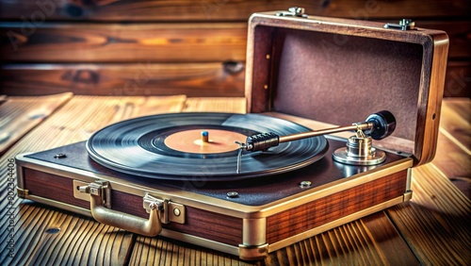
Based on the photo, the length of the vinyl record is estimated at 0.3 m.
